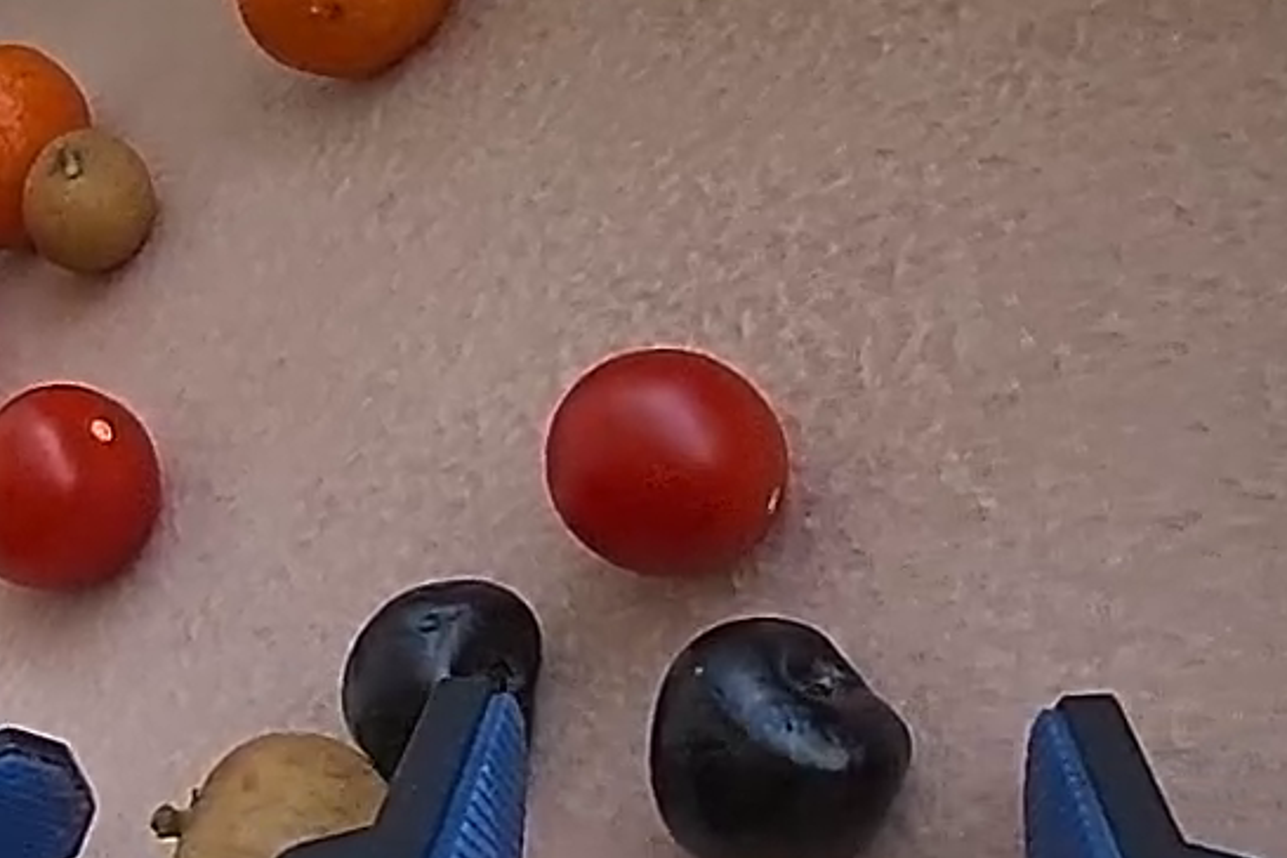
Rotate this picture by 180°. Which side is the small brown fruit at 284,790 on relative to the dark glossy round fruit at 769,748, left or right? Right
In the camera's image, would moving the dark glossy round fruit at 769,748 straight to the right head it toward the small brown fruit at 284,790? No
